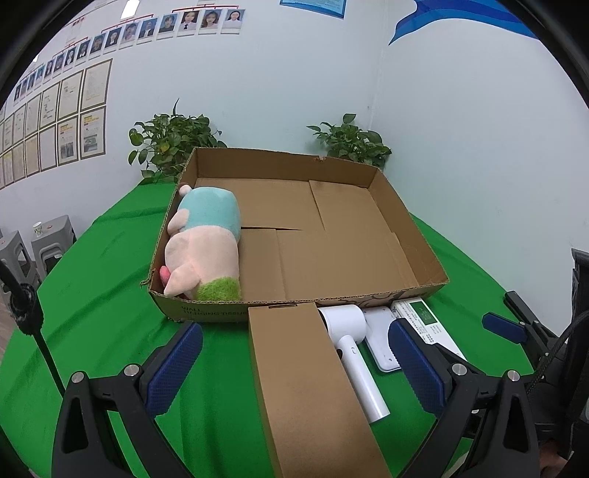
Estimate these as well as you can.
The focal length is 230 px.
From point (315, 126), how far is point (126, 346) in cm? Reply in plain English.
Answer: About 133.0 centimetres, straight-line.
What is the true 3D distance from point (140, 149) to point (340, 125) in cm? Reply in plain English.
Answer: approx 119.1 centimetres
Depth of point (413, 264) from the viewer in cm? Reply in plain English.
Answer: It's about 43.4 centimetres away.
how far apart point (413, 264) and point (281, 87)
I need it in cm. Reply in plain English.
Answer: Looks like 120.6 centimetres.
